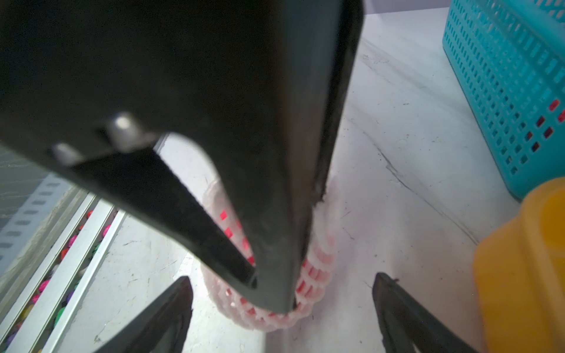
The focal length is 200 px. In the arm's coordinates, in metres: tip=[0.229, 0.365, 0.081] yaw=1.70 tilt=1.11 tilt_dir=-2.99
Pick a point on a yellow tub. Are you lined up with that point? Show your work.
Yellow tub: at (511, 325)
Spot straight below the gripper: (283, 302)
Offset right in the picture: about 0.120 m
Offset up in the picture: about -0.013 m
Picture right, in the arm's axes = (cos(yaw), sin(yaw)) = (cos(1.70), sin(1.70)) = (-0.129, 0.992)
Picture up, in the arm's axes = (-sin(yaw), cos(yaw)) = (-0.992, -0.129)
Move = offset right * picture right + offset up * picture up = 0.120 * (-0.129, 0.992) + (-0.013) * (-0.992, -0.129) = (-0.003, 0.121) m
Goal = tip + move = (0.229, 0.365) + (-0.003, 0.121) = (0.226, 0.486) m
Length of the move = sqrt((-0.003)^2 + 0.121^2) = 0.121 m
Lined up (within 0.02 m)? 0.121 >= 0.02, so no
